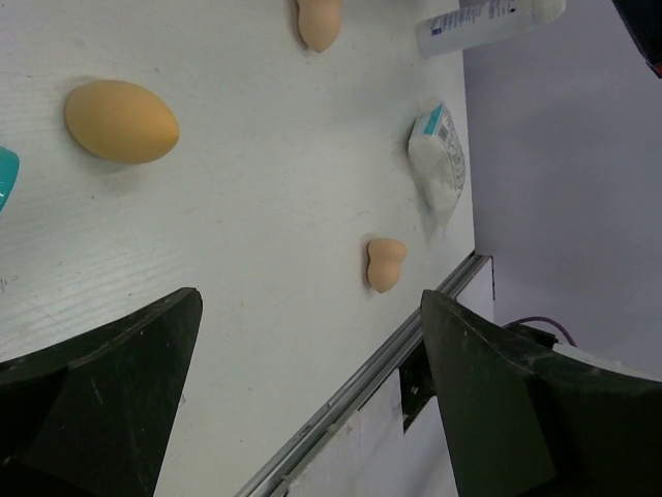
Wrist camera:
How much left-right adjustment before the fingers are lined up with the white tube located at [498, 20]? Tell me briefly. Estimate: 194 millimeters right.
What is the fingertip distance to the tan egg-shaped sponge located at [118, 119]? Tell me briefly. approx 123 millimeters
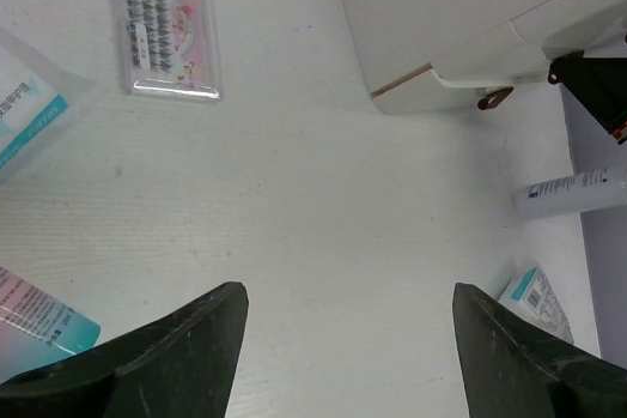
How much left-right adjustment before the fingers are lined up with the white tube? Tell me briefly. Estimate: 269 millimeters right.
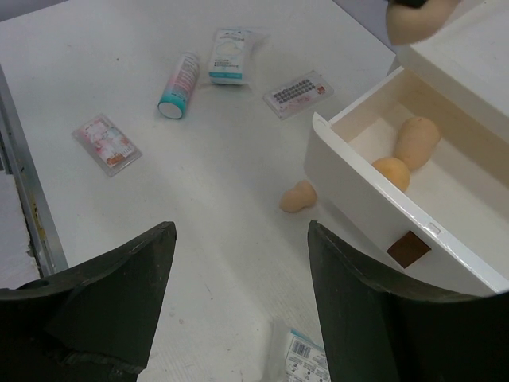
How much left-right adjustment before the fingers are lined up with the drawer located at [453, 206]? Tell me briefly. Estimate: 200 millimeters right.
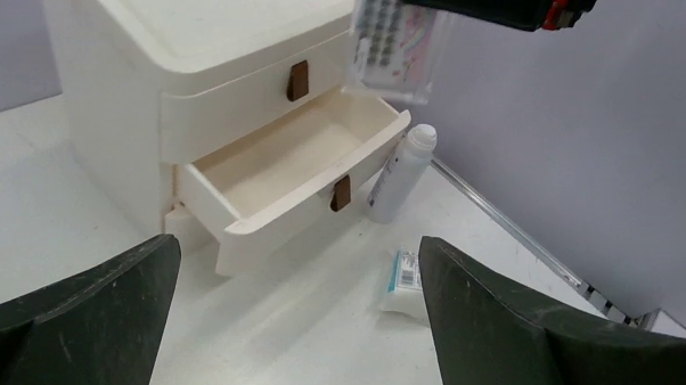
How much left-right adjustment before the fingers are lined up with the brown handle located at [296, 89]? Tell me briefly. Estimate: 12 millimeters left.
